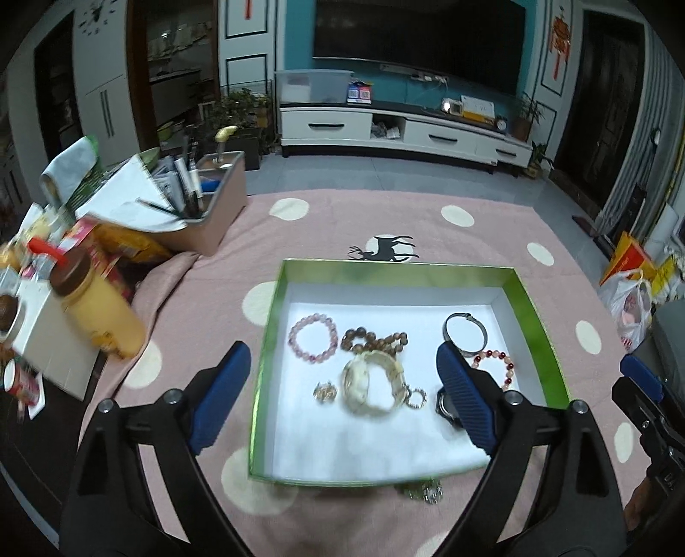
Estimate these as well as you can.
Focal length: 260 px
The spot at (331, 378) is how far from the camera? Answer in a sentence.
The range from the camera to the spot at (331, 378) is 9.7 in.
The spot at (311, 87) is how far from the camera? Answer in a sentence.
The range from the camera to the spot at (311, 87) is 54.1 in.
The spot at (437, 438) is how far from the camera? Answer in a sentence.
The range from the camera to the spot at (437, 438) is 8.0 in.
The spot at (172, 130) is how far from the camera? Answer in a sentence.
The range from the camera to the spot at (172, 130) is 91.3 in.
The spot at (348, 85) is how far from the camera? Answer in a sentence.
The range from the camera to the spot at (348, 85) is 54.3 in.
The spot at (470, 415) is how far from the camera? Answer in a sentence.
The range from the camera to the spot at (470, 415) is 2.9 in.
